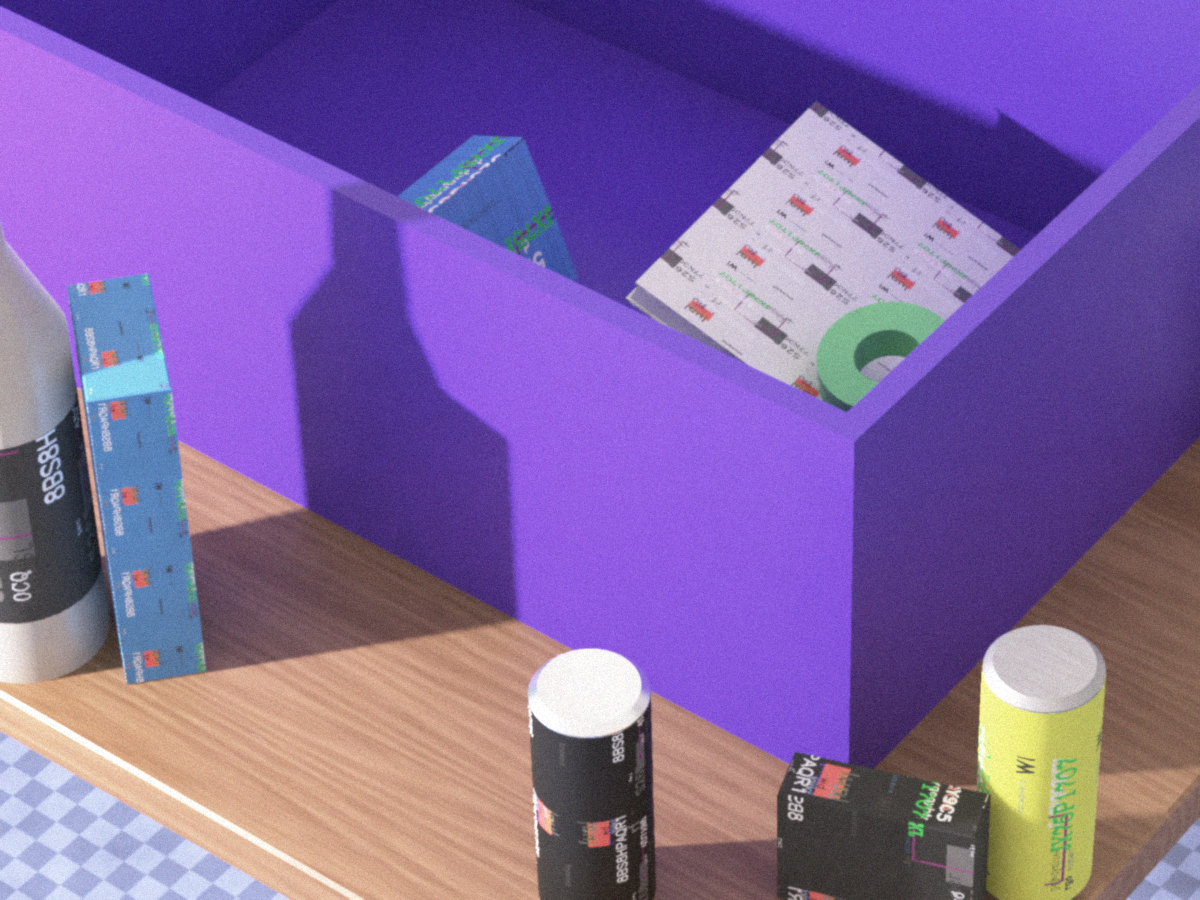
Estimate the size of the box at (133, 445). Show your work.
True span ≈ 19.8 cm
Endpoints: (110, 279), (167, 677)
Span in the image = √((167 - 110)² + (677 - 279)²) = 402 px
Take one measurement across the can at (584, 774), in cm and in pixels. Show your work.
True span ≈ 5.2 cm
Endpoints: (532, 776), (652, 773)
Span in the image = √((652 - 532)² + (776 - 773)²) = 120 px
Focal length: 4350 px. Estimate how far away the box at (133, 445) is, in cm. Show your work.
Distance from the camera = focal length · true span / span in the image = 4350 · 19.8 / 402 = 214.3 cm
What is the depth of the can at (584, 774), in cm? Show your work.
Distance from the camera = focal length · true span / span in the image = 4350 · 5.2 / 120 = 188.5 cm
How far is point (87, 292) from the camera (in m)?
2.003
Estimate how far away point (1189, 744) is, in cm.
202.2
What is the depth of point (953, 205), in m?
2.200
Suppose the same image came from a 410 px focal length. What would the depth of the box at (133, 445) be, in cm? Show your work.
Distance from the camera = focal length · true span / span in the image = 410 · 19.8 / 402 = 20.2 cm
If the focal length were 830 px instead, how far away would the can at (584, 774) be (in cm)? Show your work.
Distance from the camera = focal length · true span / span in the image = 830 · 5.2 / 120 = 36.0 cm
